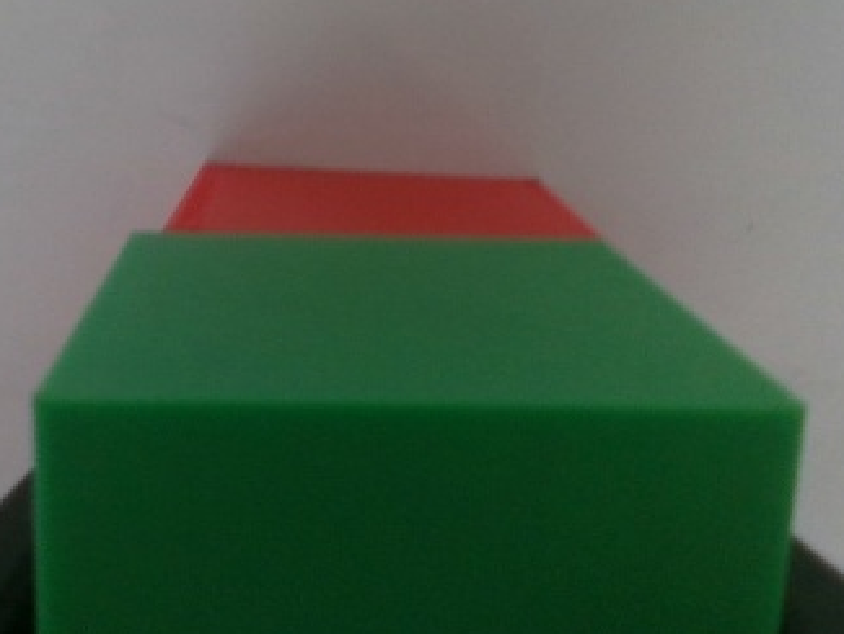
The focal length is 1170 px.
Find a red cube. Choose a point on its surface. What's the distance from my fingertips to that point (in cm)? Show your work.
Where the fingertips would meet: at (357, 544), depth ≈ 11.9 cm
Red cube: at (381, 203), depth ≈ 15.9 cm
Ahead = object depth − fingertip depth = 15.9 − 11.9 = 4.0 cm
Right of the fingertips ≈ 0.6 cm
Down from the fingertips ≈ -3.6 cm
Total distance = √(ahead² + right² + down²) = √(4.0² + 0.6² + (-3.6)²) = 5.4 cm
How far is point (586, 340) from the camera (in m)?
0.091
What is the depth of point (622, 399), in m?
0.080
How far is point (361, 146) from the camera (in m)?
0.167
